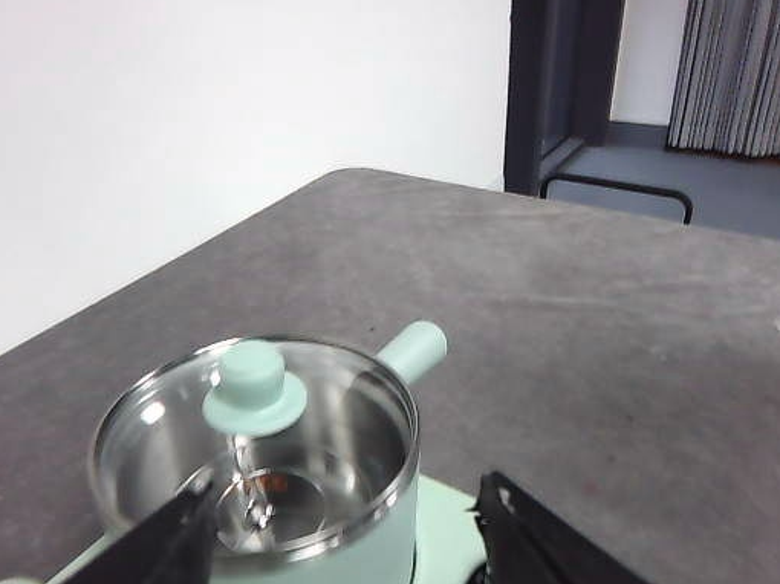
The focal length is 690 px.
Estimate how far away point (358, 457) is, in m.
0.389
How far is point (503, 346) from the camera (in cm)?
63.5
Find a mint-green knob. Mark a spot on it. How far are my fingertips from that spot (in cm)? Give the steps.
Where the fingertips would meet: pixel (353, 497), depth ≈ 12.3 cm
Mint-green knob: pixel (256, 398), depth ≈ 31.6 cm
Ahead = object depth - fingertip depth = 31.6 - 12.3 = 19.3 cm
Right of the fingertips ≈ -4.3 cm
Down from the fingertips ≈ 0.1 cm
Straight-line distance = sqrt(ahead^2 + right^2 + down^2) = sqrt(19.3^2 + (-4.3)^2 + 0.1^2) = 19.8 cm
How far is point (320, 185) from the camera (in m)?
0.983
